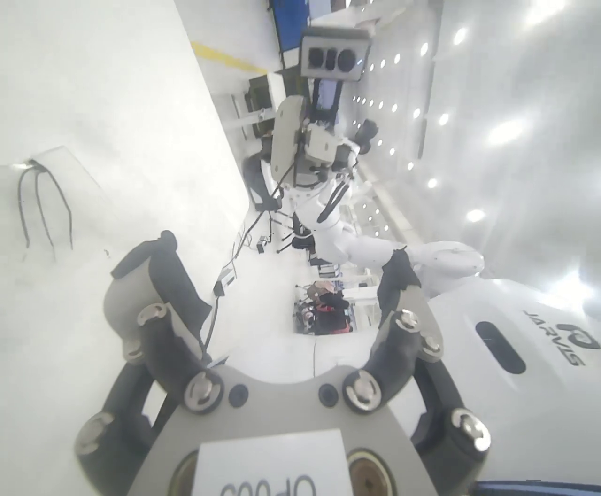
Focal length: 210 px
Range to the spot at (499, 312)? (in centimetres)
Around 30.4 centimetres.

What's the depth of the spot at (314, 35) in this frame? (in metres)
About 0.194 metres.

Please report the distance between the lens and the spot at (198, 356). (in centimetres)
Maybe 7.3 centimetres.

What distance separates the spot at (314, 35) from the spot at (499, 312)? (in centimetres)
41.9 centimetres

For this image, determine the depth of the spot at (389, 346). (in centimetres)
It's about 7.3 centimetres away.

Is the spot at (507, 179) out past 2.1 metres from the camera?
yes

